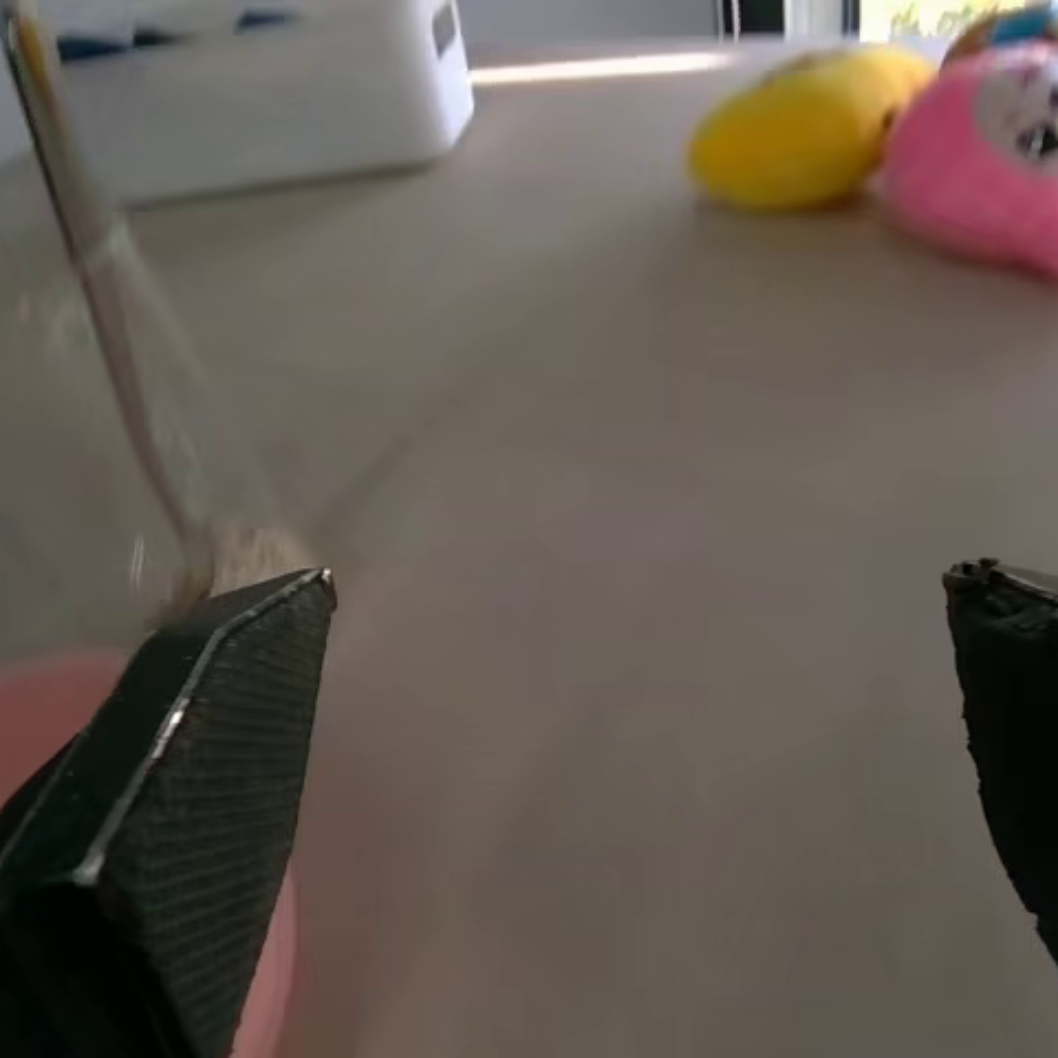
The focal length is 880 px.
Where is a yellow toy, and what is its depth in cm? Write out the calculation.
Location: (799, 142)
Opposite edges: (780, 69), (857, 191)
Size in pixels = √((857 - 780)² + (191 - 69)²) = 144 px
Actual size ≈ 5.3 cm
Depth = focal length × actual size / size in pixels = 880 × 5.3 / 144 = 32.4 cm
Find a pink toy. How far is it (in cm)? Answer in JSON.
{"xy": [1023, 159], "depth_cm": 25.9}
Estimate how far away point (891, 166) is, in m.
0.291
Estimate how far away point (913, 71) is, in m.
0.312
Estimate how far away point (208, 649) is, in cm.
7.2
